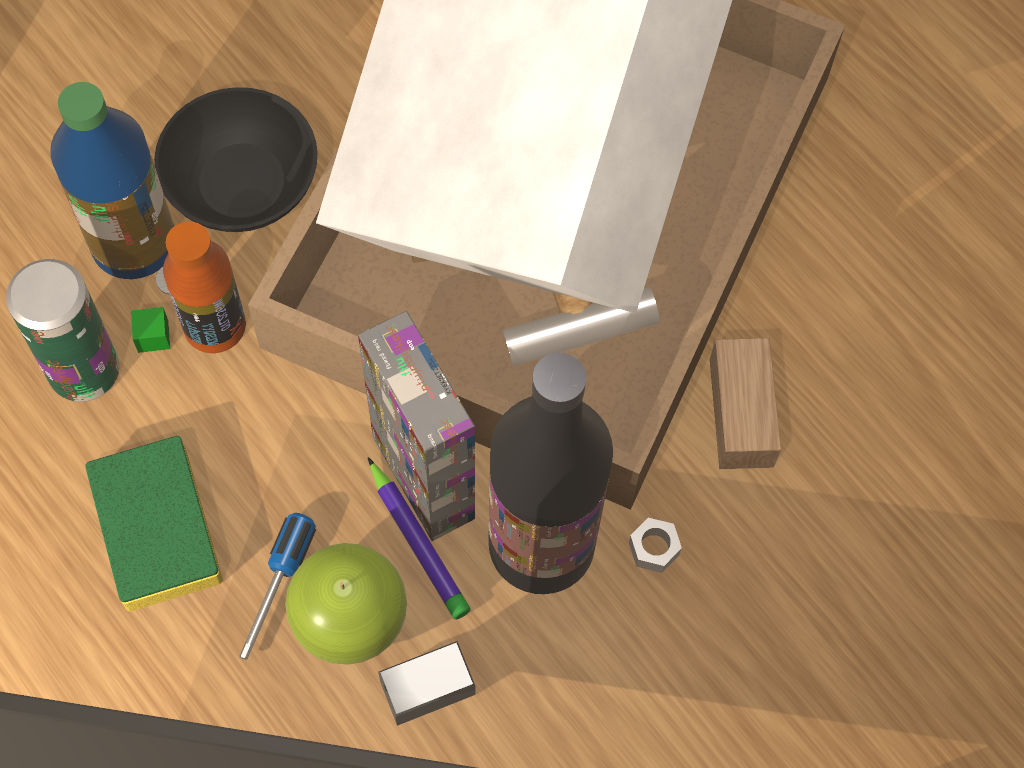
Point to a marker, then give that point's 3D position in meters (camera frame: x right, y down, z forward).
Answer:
(420, 544), at (-0.064, 0.113, 1.277)

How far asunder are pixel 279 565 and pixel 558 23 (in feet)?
1.367

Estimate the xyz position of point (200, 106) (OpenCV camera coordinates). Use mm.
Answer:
(-238, -212, 1389)

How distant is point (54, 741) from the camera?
77.7 centimetres

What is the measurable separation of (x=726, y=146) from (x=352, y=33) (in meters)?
0.313

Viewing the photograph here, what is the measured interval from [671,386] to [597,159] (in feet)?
0.677

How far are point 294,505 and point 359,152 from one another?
25.6 centimetres

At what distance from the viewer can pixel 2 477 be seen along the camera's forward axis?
1.306 meters

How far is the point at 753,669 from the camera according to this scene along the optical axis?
126.1 centimetres

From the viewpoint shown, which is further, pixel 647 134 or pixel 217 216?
pixel 217 216

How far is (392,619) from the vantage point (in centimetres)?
121.2

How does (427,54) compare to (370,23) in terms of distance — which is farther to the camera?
(370,23)

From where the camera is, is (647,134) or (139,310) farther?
(139,310)

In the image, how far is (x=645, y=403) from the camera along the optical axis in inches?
52.50

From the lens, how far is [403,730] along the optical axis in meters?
1.240

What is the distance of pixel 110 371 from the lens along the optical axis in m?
1.314

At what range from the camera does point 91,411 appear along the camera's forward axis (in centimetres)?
132.7

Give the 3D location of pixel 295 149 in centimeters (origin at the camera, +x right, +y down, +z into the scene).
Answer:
(-16.6, -18.0, 139.7)
